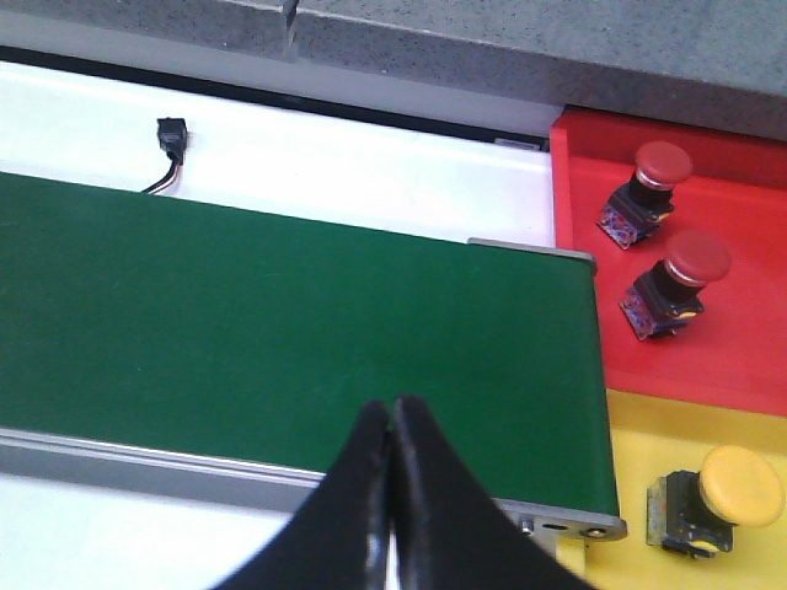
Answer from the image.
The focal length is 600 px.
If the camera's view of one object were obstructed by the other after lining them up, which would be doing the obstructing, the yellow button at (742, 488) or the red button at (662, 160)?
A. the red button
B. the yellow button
B
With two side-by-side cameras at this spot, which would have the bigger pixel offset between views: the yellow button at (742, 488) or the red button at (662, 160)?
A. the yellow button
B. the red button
A
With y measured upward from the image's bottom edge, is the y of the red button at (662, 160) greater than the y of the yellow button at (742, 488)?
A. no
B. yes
B
